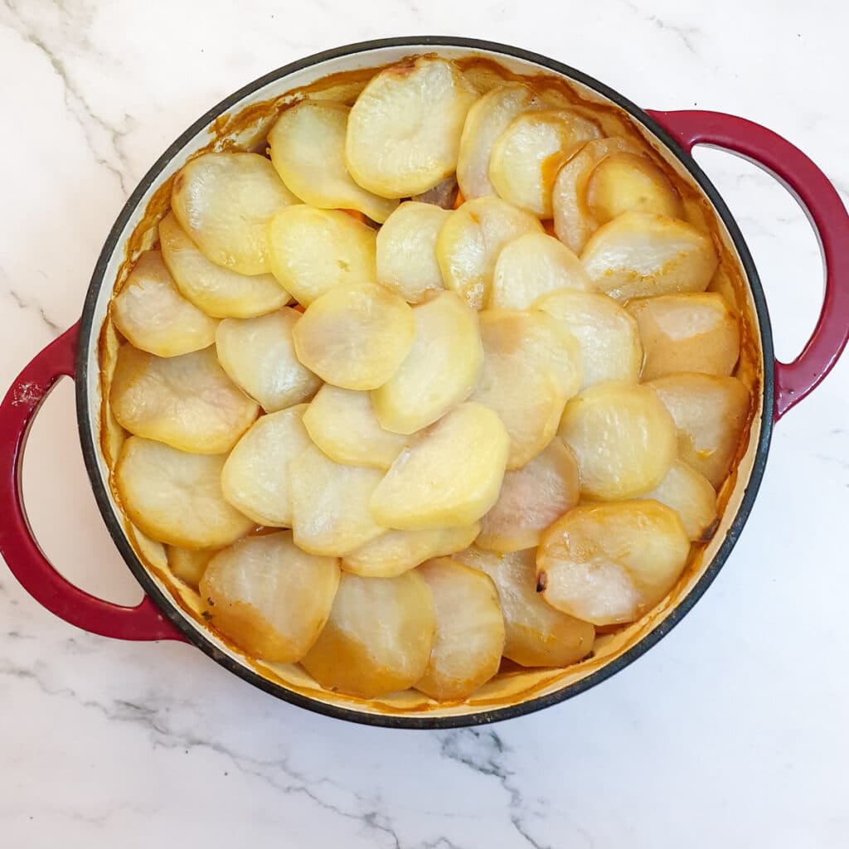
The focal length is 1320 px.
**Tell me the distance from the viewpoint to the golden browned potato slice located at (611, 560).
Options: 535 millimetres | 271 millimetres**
535 millimetres

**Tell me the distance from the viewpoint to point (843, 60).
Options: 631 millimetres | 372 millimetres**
631 millimetres

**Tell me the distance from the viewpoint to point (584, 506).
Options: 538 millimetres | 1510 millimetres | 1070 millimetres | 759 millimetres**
538 millimetres

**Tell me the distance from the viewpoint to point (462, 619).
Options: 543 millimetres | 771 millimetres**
543 millimetres

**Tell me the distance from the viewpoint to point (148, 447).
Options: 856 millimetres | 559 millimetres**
559 millimetres

